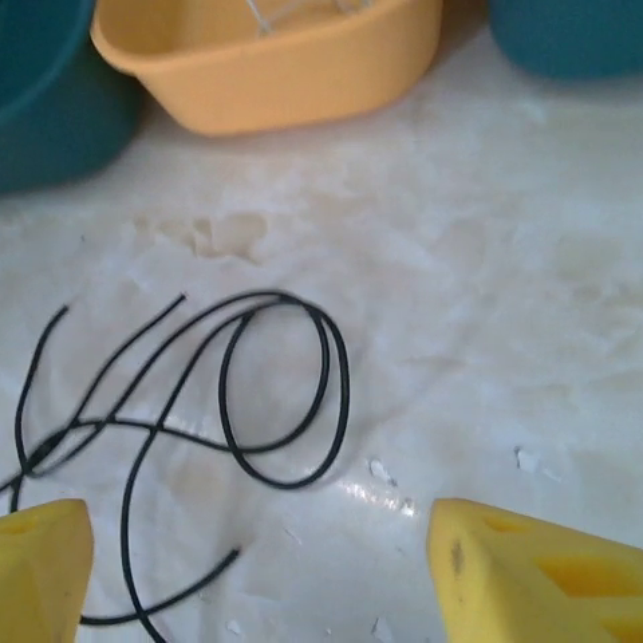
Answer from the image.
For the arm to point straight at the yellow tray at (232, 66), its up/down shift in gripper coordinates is 75 millimeters up.
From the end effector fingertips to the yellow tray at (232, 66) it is 184 millimeters.
